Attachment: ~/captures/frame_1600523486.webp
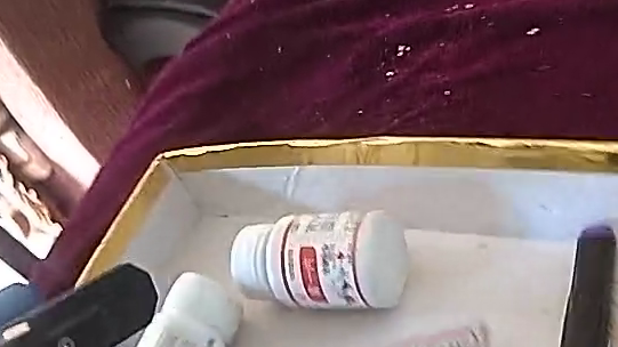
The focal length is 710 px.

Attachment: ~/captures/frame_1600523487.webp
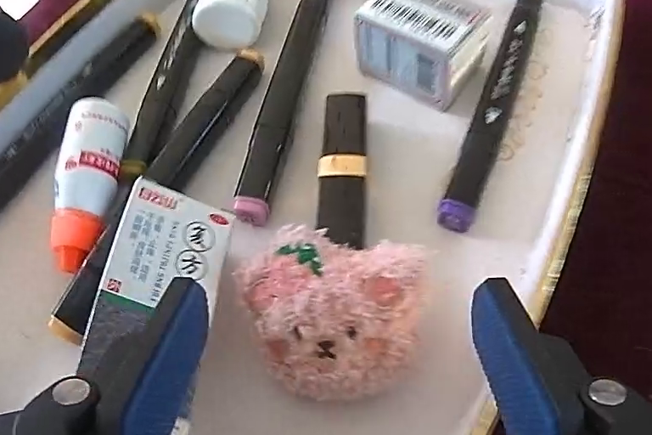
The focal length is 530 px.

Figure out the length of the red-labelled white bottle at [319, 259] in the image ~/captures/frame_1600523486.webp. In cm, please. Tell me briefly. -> Roughly 6.6 cm at its longest.
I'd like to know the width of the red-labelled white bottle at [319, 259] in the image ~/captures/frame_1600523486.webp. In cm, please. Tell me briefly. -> The red-labelled white bottle at [319, 259] in the image ~/captures/frame_1600523486.webp: about 3.4 cm.
